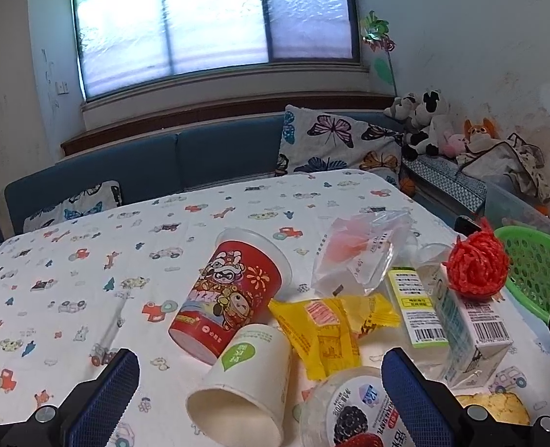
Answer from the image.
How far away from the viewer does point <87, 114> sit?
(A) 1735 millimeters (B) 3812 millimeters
A
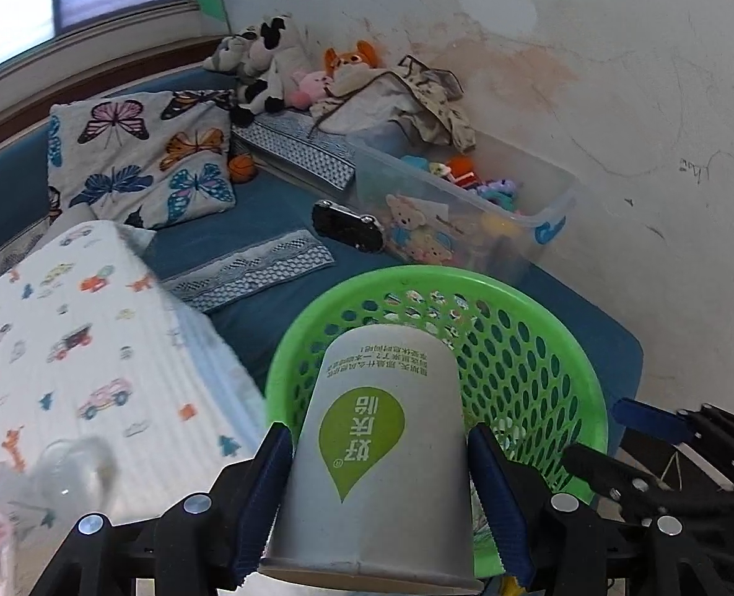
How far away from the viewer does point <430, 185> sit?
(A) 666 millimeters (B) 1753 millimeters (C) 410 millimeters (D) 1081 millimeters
A
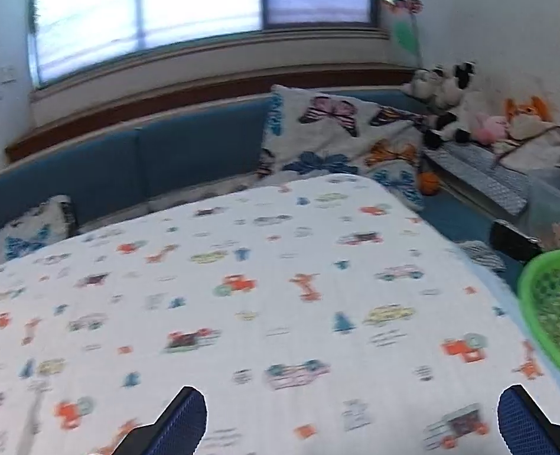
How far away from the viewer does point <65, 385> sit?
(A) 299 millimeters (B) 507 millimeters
A
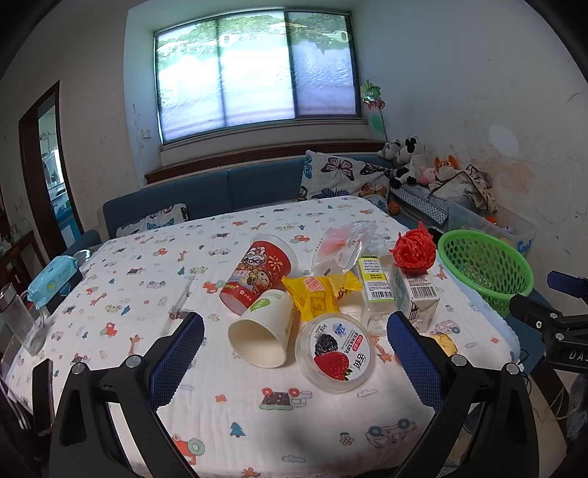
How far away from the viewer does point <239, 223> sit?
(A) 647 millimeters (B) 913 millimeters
A
